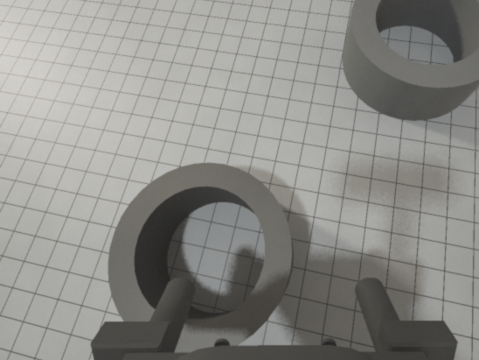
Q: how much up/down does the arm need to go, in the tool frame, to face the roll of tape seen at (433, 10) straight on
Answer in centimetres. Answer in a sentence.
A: The up/down move of the end effector in its own frame that lines it up with the roll of tape seen at (433, 10) is 14.5 cm up.
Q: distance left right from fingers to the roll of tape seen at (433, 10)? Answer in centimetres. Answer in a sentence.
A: The side-to-side move that centers the gripper on the roll of tape seen at (433, 10) is 13.0 cm to the right.
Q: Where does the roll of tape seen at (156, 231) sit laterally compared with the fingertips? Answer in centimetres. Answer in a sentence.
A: To be in line with the roll of tape seen at (156, 231), the fingertips should slide 7.8 cm to the left.
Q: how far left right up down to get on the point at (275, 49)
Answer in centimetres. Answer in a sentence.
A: The planar move that aligns the end effector with the point at (275, 49) is 0.0 cm to the right and 11.6 cm up.
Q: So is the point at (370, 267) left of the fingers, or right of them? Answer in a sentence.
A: The point at (370, 267) lies to the gripper's right.
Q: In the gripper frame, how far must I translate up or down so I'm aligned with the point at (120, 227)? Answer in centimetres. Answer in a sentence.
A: In the end effector frame, the vertical misalignment between the approach axis and the point at (120, 227) is 1.0 cm up.
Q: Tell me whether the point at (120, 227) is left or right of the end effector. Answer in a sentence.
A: Aligning the TCP with the point at (120, 227) requires a shift to the left.
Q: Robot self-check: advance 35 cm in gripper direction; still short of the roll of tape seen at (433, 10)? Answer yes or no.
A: No.
